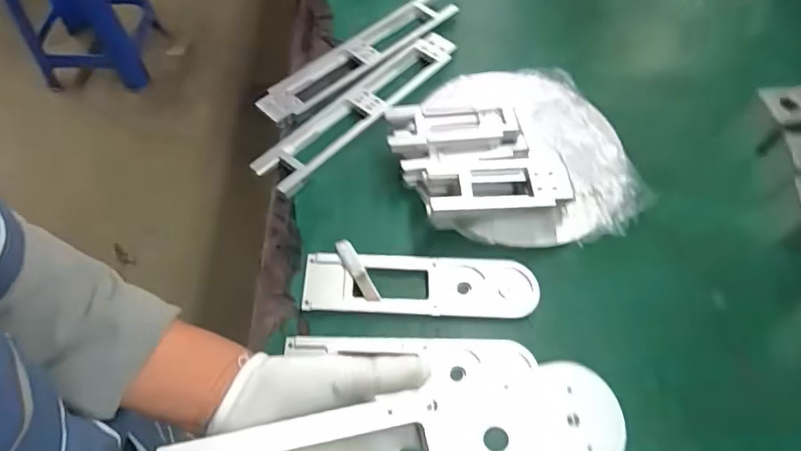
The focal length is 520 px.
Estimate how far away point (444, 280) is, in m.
0.685
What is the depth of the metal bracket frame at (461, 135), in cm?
77.2
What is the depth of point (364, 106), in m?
0.825
